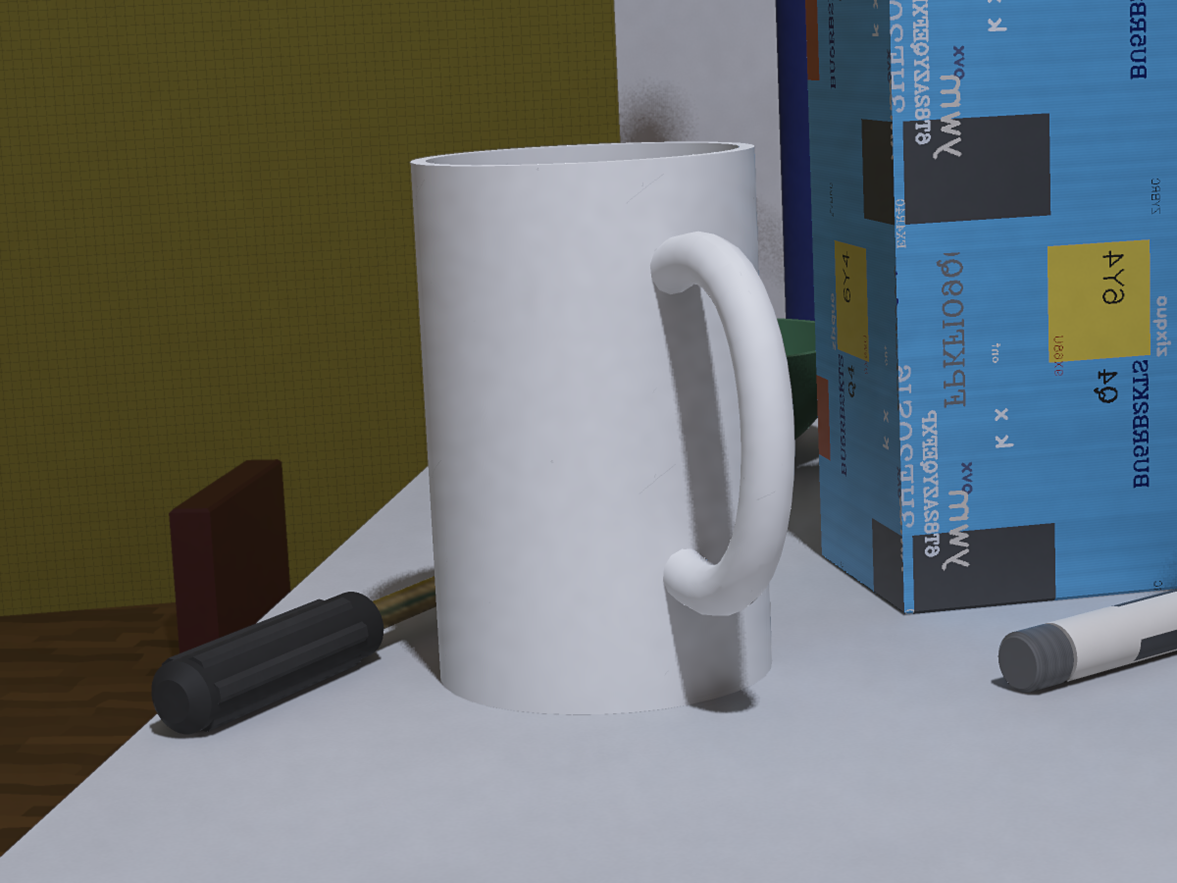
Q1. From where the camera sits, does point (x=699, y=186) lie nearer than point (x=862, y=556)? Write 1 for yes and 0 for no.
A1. 1

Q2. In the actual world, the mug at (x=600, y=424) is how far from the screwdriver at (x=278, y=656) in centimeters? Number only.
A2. 8.3

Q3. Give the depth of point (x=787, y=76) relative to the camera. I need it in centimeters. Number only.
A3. 86.5

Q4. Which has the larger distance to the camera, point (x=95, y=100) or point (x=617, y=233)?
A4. point (x=95, y=100)

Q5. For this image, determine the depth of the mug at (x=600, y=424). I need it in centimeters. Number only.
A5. 46.5

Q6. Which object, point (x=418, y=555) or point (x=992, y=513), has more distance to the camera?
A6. point (x=418, y=555)

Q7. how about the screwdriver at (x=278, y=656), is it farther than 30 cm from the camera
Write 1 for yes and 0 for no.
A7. 1

